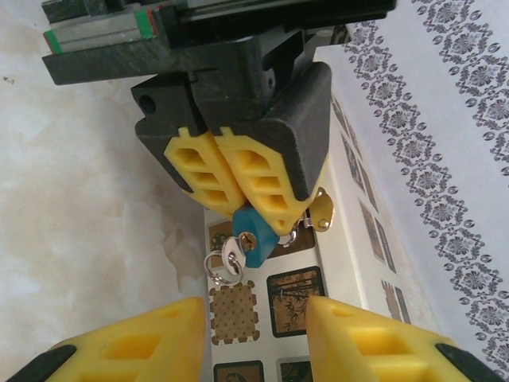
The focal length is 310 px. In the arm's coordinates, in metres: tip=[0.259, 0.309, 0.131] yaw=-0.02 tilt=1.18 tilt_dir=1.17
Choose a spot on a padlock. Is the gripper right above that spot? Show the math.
Padlock: at (256, 235)
Spot straight below the gripper: (102, 351)
Error right in the image ~ 0.010 m
Error up in the image ~ 0.032 m
Image right, in the arm's axes = (cos(yaw), sin(yaw)) = (cos(-0.02), sin(-0.02)) = (1.000, -0.020)
Image up, in the arm's axes = (-sin(yaw), cos(yaw)) = (0.020, 1.000)
Move = error right * image right + error up * image up = 0.010 * (1.000, -0.020) + 0.032 * (0.020, 1.000) = (0.011, 0.032) m
Target = tip + move = (0.259, 0.309) + (0.011, 0.032) = (0.270, 0.341) m
Distance to move = sqrt(0.011**2 + 0.032**2) = 0.034 m
Lined up (within 0.02 m)? 0.034 >= 0.02, so no
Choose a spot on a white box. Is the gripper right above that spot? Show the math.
White box: at (341, 255)
Spot straight below the gripper: (102, 351)
Error right in the image ~ 0.050 m
Error up in the image ~ 0.032 m
Image right, in the arm's axes = (cos(yaw), sin(yaw)) = (cos(-0.02), sin(-0.02)) = (1.000, -0.020)
Image up, in the arm's axes = (-sin(yaw), cos(yaw)) = (0.020, 1.000)
Move = error right * image right + error up * image up = 0.050 * (1.000, -0.020) + 0.032 * (0.020, 1.000) = (0.051, 0.031) m
Target = tip + move = (0.259, 0.309) + (0.051, 0.031) = (0.310, 0.340) m
Distance to move = sqrt(0.051**2 + 0.031**2) = 0.060 m
Lined up (within 0.02 m)? 0.060 >= 0.02, so no
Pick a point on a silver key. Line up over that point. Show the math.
Silver key: at (232, 255)
Spot straight below the gripper: (102, 351)
Error right in the image ~ 0.004 m
Error up in the image ~ 0.025 m
Image right, in the arm's axes = (cos(yaw), sin(yaw)) = (cos(-0.02), sin(-0.02)) = (1.000, -0.020)
Image up, in the arm's axes = (-sin(yaw), cos(yaw)) = (0.020, 1.000)
Move = error right * image right + error up * image up = 0.004 * (1.000, -0.020) + 0.025 * (0.020, 1.000) = (0.005, 0.025) m
Target = tip + move = (0.259, 0.309) + (0.005, 0.025) = (0.264, 0.334) m
Distance to move = sqrt(0.005**2 + 0.025**2) = 0.025 m
Lined up to begin with (within 0.02 m)? 0.025 >= 0.02, so no
